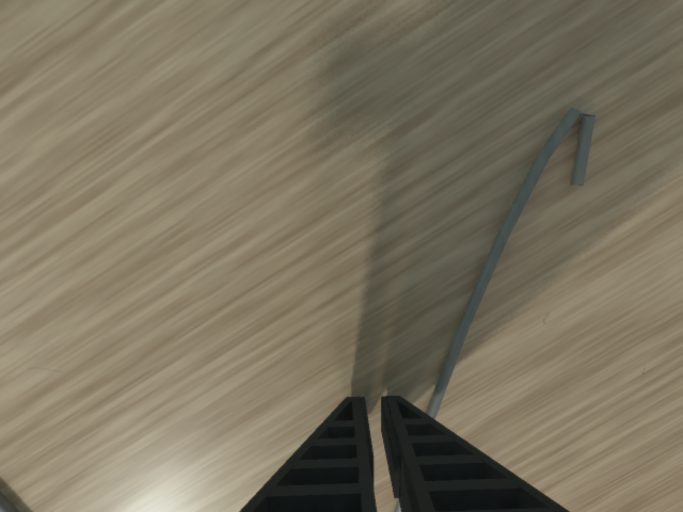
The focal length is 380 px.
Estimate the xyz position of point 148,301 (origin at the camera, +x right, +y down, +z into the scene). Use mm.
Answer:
(-51, 12, 100)

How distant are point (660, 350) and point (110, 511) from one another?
0.168 m

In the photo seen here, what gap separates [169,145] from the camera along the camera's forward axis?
0.302ft

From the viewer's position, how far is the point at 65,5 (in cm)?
8.5

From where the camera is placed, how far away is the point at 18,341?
0.100 metres

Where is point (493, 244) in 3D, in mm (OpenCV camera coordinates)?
(40, -3, 100)

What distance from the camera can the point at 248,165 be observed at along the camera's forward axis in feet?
0.309

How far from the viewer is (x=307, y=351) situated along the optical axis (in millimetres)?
105

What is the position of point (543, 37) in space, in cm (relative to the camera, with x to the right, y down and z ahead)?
(4.9, -5.3, 9.2)

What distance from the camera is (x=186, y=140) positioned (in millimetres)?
92

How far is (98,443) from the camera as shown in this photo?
0.107 meters

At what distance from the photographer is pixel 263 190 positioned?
0.096 m

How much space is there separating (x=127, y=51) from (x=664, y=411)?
177mm

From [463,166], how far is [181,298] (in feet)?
0.265

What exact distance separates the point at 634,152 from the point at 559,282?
0.038m

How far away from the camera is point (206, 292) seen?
0.328 ft
